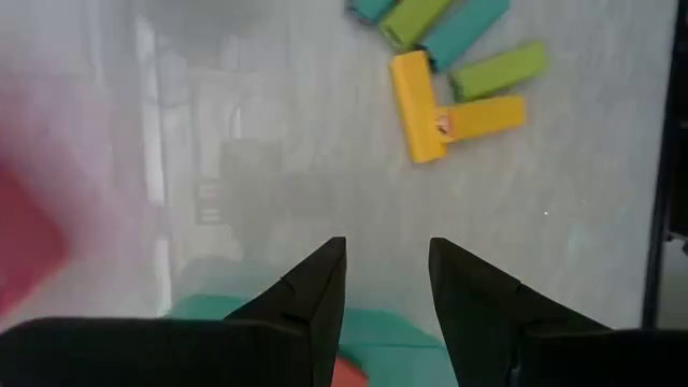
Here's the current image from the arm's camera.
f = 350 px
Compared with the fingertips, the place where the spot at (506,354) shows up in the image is lower.
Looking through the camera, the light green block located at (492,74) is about 25.0 cm away.
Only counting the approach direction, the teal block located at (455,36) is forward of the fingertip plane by 16.7 cm.
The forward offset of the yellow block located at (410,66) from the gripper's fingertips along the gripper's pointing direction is 15.5 cm.
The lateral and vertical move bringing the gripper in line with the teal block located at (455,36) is 6.4 cm right and 7.8 cm up.
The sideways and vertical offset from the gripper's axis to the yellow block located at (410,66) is 3.2 cm right and 5.8 cm up.
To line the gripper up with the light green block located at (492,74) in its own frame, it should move 9.5 cm right and 5.3 cm up.
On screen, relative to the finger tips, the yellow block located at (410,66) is higher.
